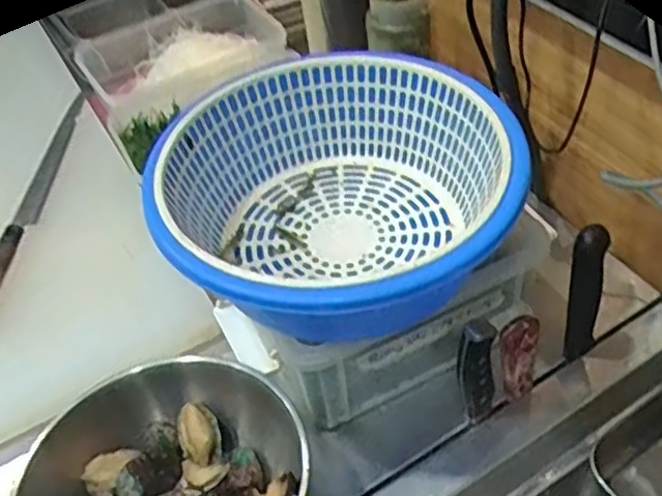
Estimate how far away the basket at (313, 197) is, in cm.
59.3
